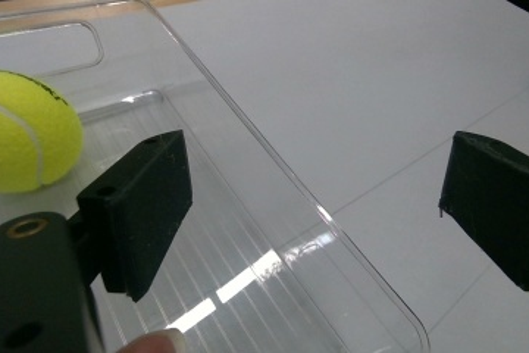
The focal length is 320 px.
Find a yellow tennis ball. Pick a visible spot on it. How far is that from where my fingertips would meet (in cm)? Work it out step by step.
Where the fingertips would meet: at (310, 162), depth ~ 10.8 cm
Yellow tennis ball: at (25, 133), depth ~ 16.2 cm
Forward = object depth - fingertip depth = 16.2 - 10.8 = 5.4 cm
Right of the fingertips ~ -14.3 cm
Down from the fingertips ~ -1.8 cm
Total distance = sqrt(forward**2 + right**2 + down**2) = sqrt(5.4**2 + (-14.3)**2 + (-1.8)**2) = 15.4 cm
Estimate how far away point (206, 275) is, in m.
0.181
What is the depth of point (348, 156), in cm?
25.8
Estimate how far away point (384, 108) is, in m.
0.303
